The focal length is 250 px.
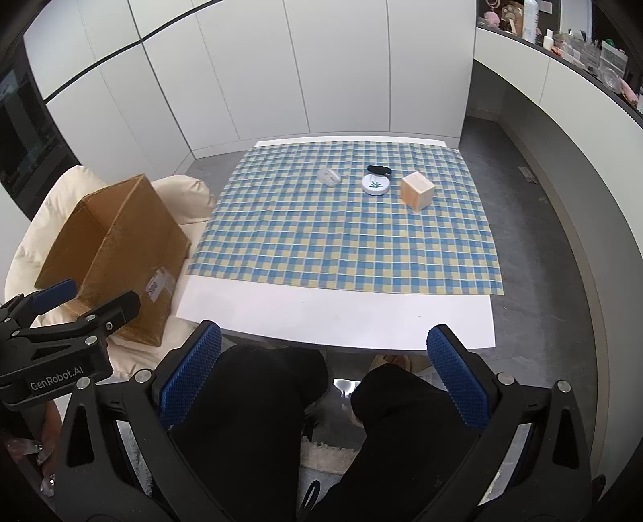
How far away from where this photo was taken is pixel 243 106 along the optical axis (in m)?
1.222

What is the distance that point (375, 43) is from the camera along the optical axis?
0.845m

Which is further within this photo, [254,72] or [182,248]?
[254,72]

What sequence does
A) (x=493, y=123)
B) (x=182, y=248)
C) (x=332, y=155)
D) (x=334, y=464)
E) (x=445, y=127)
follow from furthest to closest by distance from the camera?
(x=493, y=123)
(x=445, y=127)
(x=332, y=155)
(x=182, y=248)
(x=334, y=464)

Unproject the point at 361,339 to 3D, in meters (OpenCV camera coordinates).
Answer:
(0.056, 0.121, 0.341)

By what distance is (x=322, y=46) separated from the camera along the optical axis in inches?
35.21

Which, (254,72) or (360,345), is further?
(254,72)

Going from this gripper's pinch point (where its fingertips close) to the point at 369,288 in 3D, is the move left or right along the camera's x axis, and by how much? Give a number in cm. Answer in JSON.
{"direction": "right", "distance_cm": 7.1}

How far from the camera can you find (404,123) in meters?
1.212

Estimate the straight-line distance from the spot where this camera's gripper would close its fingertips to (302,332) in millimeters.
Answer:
244

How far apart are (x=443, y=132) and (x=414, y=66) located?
440 millimetres

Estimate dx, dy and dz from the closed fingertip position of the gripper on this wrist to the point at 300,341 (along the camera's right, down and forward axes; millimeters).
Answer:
(-35, 92, 222)

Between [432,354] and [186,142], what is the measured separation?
189.9 cm

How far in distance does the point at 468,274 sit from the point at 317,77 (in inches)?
47.18

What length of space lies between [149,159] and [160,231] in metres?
1.143

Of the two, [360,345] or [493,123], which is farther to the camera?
[493,123]

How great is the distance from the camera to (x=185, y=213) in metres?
0.570

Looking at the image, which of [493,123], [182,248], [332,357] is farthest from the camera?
[493,123]

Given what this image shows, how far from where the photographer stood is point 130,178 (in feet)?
1.253

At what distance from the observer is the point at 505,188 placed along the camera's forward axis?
1.051m

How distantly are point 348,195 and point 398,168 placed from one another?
14.5 cm

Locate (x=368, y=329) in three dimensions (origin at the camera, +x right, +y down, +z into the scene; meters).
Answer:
(0.066, 0.109, 0.348)

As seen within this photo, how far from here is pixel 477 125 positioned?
56.05 inches

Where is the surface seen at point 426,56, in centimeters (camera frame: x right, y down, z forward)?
(50.3, -96.4, 84.3)

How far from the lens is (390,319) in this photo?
35.1cm

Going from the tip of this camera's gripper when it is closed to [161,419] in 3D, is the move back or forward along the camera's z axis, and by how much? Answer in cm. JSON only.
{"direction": "back", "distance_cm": 7.8}

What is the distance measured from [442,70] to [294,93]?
2.622 ft
